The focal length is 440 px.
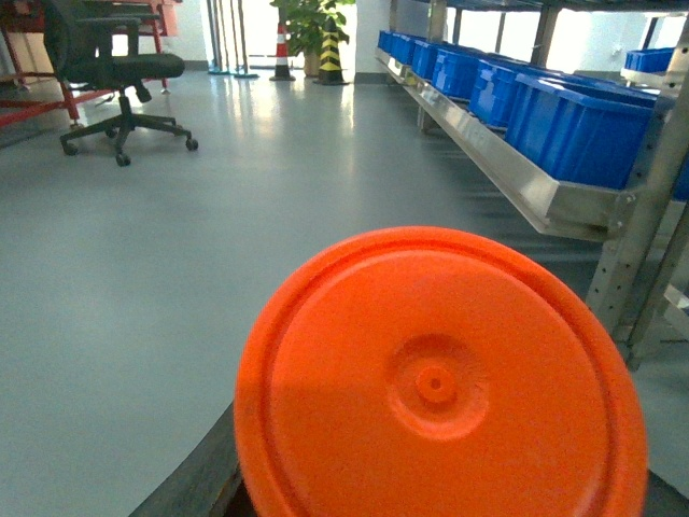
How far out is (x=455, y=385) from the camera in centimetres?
6.7

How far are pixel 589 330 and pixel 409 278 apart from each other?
0.095 ft

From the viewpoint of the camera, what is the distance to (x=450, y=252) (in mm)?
68

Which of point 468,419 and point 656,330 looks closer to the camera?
point 468,419

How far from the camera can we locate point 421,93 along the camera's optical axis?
2.004 metres

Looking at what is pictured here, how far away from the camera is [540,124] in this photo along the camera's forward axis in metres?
0.956

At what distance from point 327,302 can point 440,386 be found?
2.2cm

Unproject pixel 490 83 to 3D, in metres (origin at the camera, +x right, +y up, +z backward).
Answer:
(0.424, 0.567, -1.325)

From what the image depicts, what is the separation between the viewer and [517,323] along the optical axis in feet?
0.217

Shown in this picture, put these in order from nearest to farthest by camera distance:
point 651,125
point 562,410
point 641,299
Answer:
1. point 562,410
2. point 651,125
3. point 641,299

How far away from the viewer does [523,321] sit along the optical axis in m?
0.066

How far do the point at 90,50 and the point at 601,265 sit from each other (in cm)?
222.3

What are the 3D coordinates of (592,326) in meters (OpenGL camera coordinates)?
(0.037, -0.009, -0.067)

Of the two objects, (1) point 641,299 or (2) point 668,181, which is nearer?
(2) point 668,181

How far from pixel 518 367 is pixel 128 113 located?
100.79 inches

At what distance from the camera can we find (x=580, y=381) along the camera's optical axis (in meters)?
0.065

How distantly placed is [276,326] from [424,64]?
2.239 meters

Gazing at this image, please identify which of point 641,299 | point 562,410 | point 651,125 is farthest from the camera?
point 641,299

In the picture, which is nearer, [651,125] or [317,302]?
[317,302]

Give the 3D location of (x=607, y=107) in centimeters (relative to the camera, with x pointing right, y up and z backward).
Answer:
(46.3, 29.2, -78.0)

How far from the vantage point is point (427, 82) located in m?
1.962

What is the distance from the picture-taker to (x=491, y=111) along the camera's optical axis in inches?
51.35
